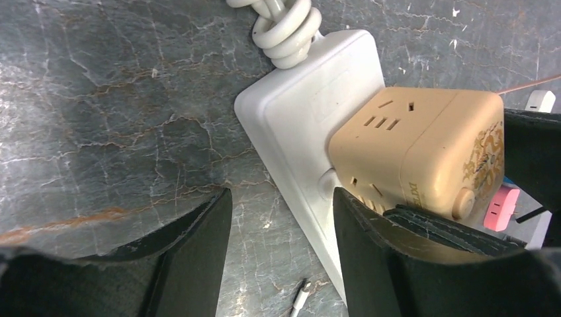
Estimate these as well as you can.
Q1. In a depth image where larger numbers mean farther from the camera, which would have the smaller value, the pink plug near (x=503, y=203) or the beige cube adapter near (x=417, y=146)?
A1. The beige cube adapter

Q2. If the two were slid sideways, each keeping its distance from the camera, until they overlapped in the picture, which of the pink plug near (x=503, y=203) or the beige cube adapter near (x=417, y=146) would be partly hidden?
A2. The pink plug

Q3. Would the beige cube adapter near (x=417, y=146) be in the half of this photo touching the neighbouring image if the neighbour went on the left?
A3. No

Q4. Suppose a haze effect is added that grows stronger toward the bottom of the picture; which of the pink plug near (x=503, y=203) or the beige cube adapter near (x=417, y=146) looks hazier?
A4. The pink plug

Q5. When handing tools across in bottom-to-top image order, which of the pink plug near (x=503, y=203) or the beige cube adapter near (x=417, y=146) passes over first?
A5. The pink plug

